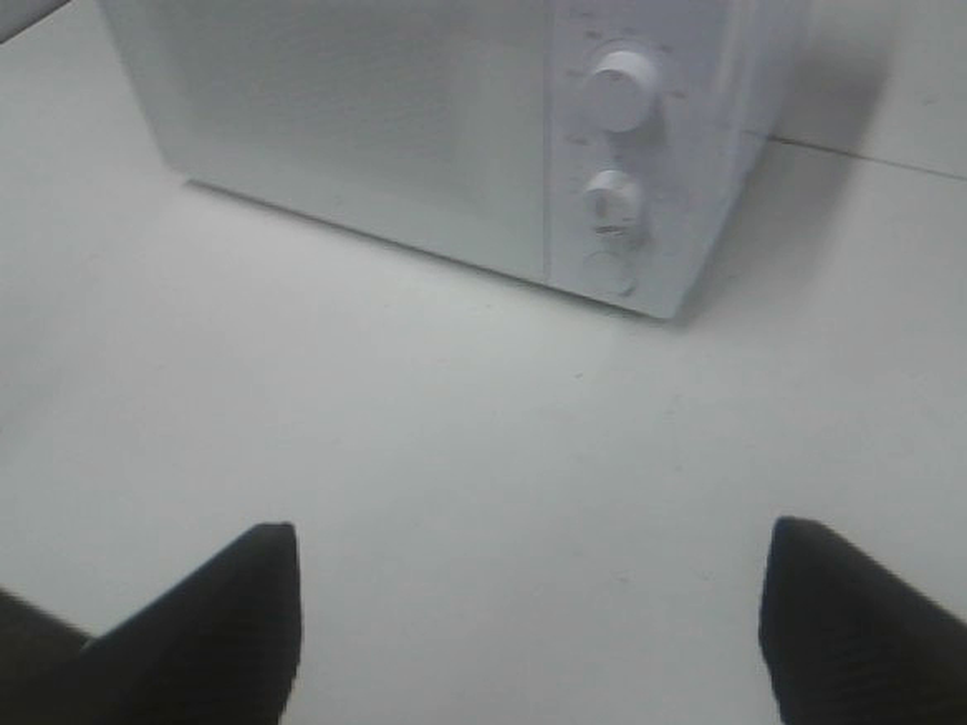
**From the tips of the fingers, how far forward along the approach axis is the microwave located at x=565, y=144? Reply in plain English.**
Still 39.4 centimetres.

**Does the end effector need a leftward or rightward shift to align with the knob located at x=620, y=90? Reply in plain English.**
From what I can see, right.

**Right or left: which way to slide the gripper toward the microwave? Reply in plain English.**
Right.

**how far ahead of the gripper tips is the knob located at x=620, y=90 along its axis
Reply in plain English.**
About 34.2 centimetres, forward only.

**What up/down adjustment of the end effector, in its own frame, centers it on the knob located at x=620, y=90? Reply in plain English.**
Nudge it 5.2 centimetres up.

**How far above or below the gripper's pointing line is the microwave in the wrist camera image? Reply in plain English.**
Shift 2.0 centimetres up to line up.

